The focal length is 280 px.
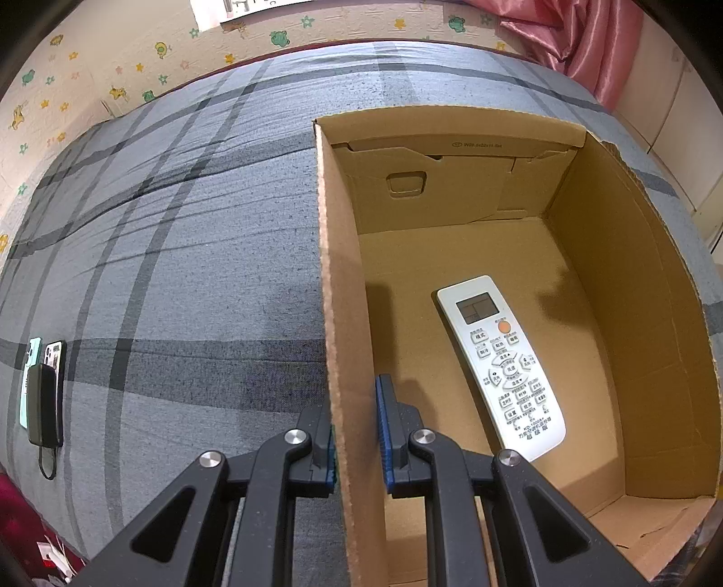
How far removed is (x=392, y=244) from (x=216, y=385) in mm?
183

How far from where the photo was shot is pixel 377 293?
21.2 cm

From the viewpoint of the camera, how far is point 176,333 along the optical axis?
8.36 inches

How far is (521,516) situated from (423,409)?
0.132 meters

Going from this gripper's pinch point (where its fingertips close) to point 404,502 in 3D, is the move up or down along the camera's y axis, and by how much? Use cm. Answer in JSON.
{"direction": "down", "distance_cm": 8.8}

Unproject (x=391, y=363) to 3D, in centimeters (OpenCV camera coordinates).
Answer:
(2.4, 3.5, 18.9)

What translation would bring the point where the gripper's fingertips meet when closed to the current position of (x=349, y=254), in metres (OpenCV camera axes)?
(-0.003, -0.061, -0.007)

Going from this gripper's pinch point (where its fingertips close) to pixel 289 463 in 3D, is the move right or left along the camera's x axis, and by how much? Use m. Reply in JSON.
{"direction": "left", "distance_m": 0.019}

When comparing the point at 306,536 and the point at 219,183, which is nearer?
the point at 306,536

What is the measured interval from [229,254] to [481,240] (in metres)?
0.234

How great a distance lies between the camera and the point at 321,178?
0.115 metres

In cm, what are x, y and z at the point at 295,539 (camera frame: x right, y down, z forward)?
(-4.1, 15.3, 13.8)

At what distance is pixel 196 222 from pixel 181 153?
0.225 m

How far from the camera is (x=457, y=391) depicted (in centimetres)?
17.6

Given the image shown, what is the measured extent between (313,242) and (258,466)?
20.4 centimetres

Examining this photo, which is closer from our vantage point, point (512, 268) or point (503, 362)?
point (503, 362)

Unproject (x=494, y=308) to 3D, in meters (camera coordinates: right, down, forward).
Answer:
(0.098, -0.003, 0.180)

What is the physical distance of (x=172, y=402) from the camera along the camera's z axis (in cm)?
18.5

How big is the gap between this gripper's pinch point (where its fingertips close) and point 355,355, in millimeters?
36

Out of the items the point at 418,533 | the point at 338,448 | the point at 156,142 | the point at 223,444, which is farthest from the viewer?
the point at 156,142

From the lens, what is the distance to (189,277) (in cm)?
23.8

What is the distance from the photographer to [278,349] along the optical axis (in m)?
0.200

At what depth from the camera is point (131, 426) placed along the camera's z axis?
0.174 m

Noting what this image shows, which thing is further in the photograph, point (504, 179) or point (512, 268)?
point (512, 268)

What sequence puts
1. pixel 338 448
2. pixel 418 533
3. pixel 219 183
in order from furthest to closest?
pixel 219 183 > pixel 418 533 > pixel 338 448

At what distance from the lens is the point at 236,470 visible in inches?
2.60

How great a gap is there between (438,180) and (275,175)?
0.641 feet
